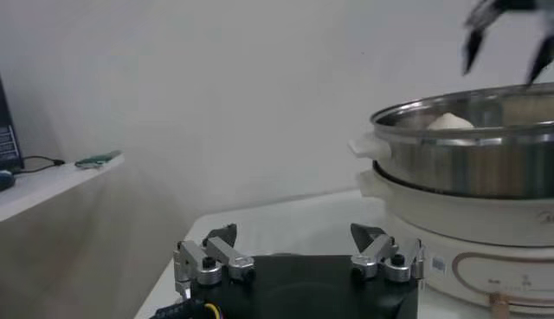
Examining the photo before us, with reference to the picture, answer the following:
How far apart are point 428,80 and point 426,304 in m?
0.500

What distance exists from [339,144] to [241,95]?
0.872 feet

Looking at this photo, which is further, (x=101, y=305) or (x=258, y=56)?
(x=101, y=305)

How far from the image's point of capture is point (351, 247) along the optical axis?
0.498m

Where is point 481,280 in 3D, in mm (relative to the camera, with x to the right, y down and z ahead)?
(222, 129, 309)

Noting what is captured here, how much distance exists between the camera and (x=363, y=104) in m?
0.671

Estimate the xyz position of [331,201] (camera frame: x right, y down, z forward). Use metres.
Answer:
(0.126, 0.094, 0.687)

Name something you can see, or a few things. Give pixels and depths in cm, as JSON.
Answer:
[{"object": "steamer", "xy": [467, 147], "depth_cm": 27.4}]

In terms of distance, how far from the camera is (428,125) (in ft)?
1.547

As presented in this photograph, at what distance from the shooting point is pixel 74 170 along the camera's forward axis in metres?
0.518

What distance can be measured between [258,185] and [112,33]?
489mm

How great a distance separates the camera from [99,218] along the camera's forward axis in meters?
0.768

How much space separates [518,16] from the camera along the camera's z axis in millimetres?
608

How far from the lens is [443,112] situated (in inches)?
18.81

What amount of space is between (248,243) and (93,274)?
0.560 meters

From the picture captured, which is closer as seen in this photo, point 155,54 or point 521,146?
point 521,146

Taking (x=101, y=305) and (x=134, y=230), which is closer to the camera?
(x=134, y=230)

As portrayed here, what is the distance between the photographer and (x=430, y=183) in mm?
314
